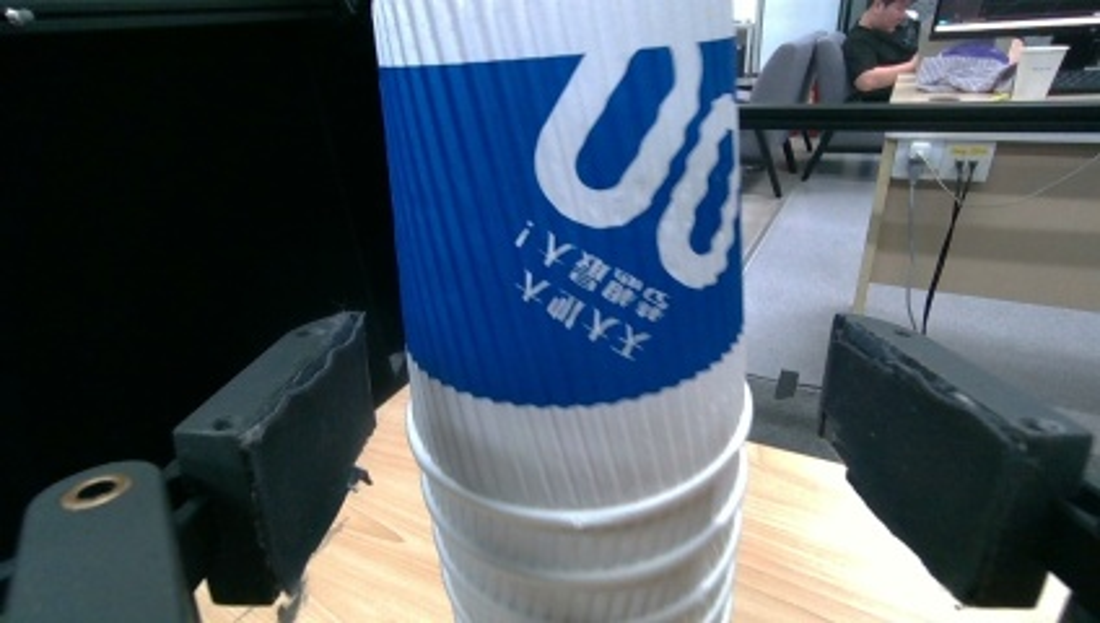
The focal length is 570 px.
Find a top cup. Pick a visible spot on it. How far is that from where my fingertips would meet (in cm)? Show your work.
Where the fingertips would meet: pixel (592, 344), depth: about 11.2 cm
Top cup: pixel (564, 221), depth: about 7.0 cm
Ahead = object depth - fingertip depth = 7.0 - 11.2 = -4.2 cm
Right of the fingertips: about -0.7 cm
Down from the fingertips: about -1.8 cm
Straight-line distance = sqrt(ahead^2 + right^2 + down^2) = sqrt((-4.2)^2 + (-0.7)^2 + (-1.8)^2) = 4.6 cm
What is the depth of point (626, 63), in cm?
6.4
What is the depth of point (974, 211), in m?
1.188
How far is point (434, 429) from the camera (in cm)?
8.9
